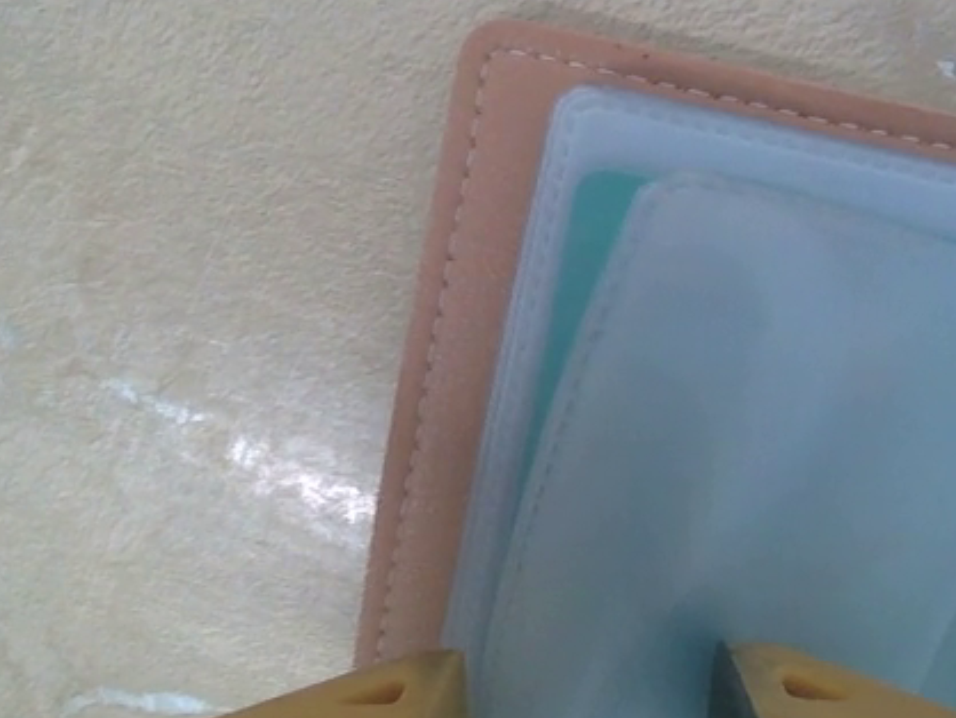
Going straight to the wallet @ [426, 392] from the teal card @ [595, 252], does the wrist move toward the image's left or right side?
Left.
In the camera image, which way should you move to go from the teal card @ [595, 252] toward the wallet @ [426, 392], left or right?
Left.
